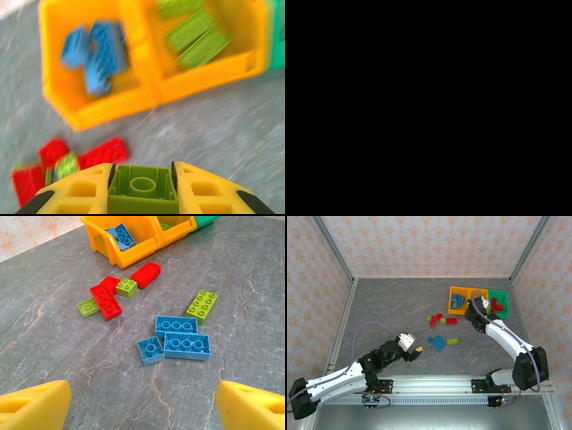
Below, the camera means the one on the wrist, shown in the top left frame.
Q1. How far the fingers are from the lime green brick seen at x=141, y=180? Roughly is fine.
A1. 11 millimetres

